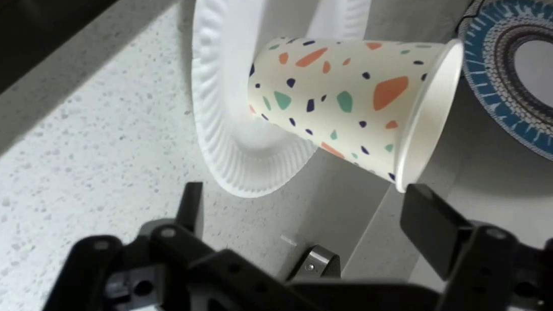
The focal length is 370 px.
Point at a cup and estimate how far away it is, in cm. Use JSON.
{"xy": [358, 94], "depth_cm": 19.7}
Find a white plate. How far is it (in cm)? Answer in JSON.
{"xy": [257, 6], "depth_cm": 23.0}
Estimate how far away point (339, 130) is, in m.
0.208
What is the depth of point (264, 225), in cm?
35.2
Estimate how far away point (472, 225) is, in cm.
12.6
